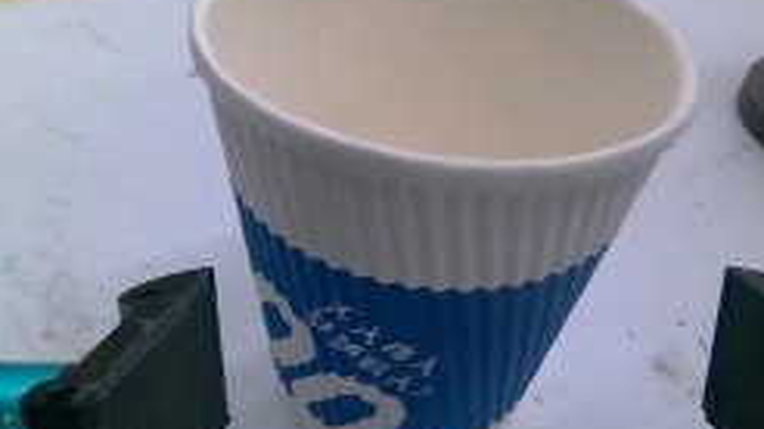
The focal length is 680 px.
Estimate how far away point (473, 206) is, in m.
0.086
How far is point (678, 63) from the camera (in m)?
0.105
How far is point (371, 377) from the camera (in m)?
0.121
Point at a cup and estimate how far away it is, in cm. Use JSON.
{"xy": [448, 88], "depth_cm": 14.5}
